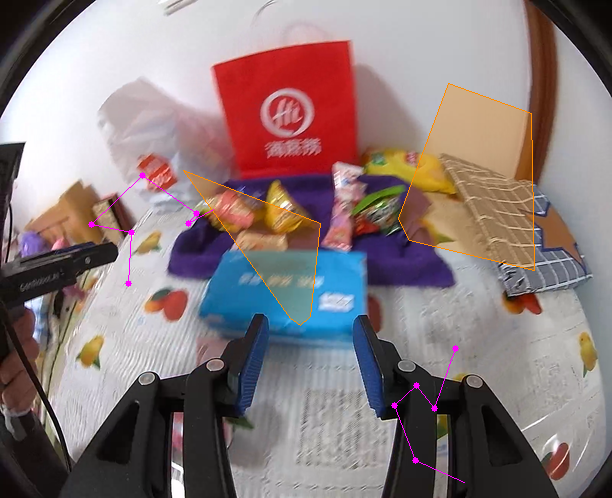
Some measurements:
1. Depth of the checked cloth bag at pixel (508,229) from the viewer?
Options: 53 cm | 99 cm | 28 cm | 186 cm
28 cm
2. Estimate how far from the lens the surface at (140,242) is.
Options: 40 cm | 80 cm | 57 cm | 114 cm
40 cm
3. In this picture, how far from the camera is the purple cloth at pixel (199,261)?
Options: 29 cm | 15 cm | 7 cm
29 cm
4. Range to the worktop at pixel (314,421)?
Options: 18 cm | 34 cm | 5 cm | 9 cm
18 cm
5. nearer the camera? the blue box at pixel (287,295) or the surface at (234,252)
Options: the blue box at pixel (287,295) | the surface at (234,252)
the blue box at pixel (287,295)
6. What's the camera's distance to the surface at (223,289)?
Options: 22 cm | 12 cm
22 cm
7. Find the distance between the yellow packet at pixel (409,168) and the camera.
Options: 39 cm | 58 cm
39 cm
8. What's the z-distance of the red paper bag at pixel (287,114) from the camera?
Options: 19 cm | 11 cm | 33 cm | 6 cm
33 cm
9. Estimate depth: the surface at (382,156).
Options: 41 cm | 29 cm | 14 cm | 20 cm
41 cm
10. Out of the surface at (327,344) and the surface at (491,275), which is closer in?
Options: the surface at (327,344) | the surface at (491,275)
the surface at (327,344)
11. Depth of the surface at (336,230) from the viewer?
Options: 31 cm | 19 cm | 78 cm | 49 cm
31 cm
